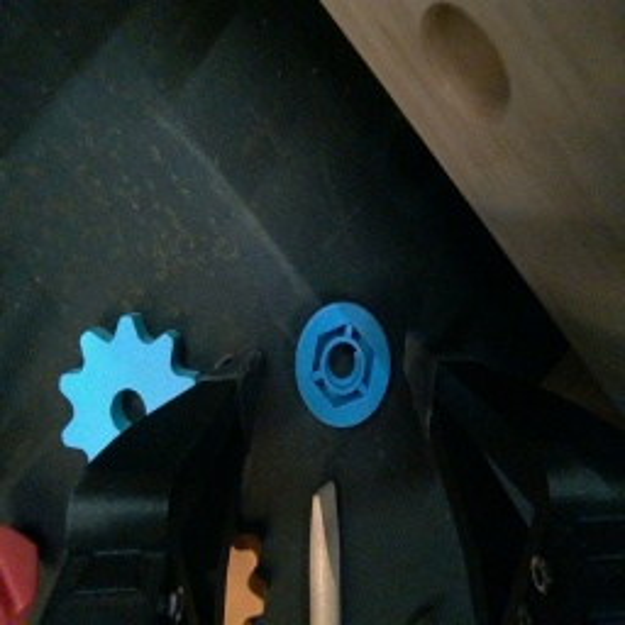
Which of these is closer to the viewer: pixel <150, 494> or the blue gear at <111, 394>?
pixel <150, 494>
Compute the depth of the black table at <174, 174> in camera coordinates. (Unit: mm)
roughly 153 millimetres
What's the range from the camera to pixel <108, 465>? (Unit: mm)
roughly 76 millimetres
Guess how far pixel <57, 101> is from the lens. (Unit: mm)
roughly 154 millimetres
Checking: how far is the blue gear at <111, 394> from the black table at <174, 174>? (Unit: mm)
roughly 69 millimetres
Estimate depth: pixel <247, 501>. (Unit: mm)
roughly 157 millimetres
